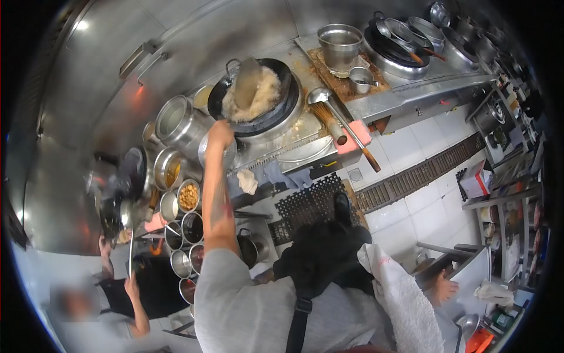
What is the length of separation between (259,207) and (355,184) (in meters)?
0.88

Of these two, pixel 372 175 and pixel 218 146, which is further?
pixel 372 175

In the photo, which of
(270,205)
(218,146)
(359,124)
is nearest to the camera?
(218,146)

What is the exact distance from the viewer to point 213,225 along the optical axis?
39.7 cm

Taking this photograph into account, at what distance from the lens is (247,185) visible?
77.1 centimetres

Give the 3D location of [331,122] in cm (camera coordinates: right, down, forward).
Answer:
(21.9, -26.1, 72.9)

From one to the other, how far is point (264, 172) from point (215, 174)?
37.9 centimetres

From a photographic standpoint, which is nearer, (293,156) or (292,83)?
(293,156)

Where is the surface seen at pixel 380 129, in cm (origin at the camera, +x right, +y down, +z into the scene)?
(69.6, -37.6, 108.4)

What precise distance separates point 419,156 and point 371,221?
2.625 feet

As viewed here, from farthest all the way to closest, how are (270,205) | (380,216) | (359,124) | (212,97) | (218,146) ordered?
(270,205)
(380,216)
(212,97)
(359,124)
(218,146)

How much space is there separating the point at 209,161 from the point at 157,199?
35.56 inches

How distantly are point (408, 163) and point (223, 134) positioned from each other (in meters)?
1.59

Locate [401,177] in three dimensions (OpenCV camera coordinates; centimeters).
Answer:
(108.1, -4.7, 136.2)

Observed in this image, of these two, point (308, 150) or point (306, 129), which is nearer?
point (308, 150)

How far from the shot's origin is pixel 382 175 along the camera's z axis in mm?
1411

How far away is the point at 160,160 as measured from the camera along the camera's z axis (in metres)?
0.83

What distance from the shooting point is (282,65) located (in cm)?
78.8

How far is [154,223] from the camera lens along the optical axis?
0.92 metres

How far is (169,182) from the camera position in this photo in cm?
89.9

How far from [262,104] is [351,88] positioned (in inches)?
18.09

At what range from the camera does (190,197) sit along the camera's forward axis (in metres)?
0.81

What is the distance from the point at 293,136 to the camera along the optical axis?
87.5cm
